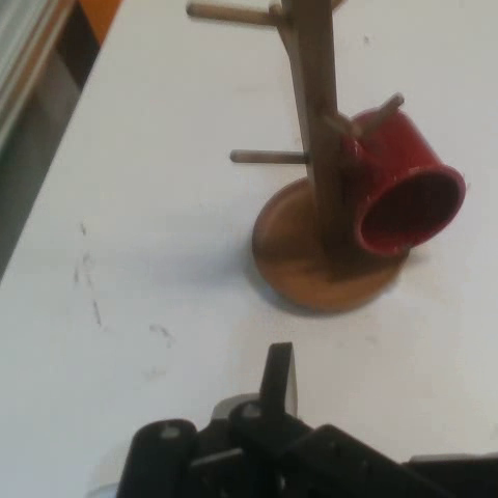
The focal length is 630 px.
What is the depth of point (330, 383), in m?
0.532
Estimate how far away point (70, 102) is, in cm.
119.6
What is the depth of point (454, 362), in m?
0.535
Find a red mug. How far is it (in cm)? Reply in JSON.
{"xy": [406, 194], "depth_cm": 56.6}
